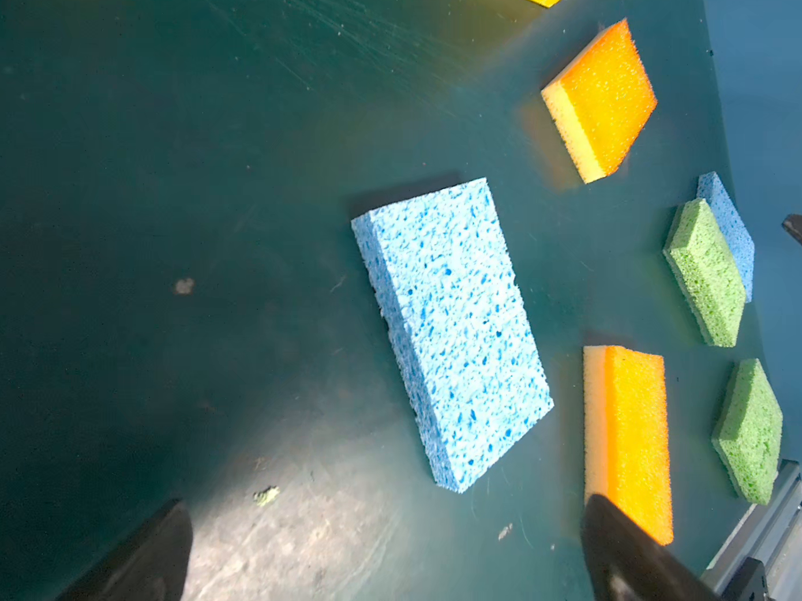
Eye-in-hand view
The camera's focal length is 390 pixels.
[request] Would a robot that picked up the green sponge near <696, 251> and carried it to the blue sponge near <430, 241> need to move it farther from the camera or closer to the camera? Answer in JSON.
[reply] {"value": "closer"}
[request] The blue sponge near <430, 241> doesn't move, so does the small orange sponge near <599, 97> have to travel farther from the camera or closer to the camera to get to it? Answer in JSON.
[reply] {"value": "closer"}
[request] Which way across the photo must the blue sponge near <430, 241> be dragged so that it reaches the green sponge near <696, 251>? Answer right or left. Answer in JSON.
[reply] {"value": "right"}
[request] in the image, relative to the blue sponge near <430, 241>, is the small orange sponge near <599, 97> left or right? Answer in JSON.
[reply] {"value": "right"}
